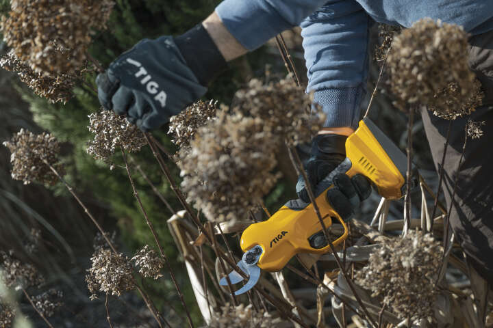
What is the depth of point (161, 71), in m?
1.667
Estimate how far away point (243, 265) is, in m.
1.762
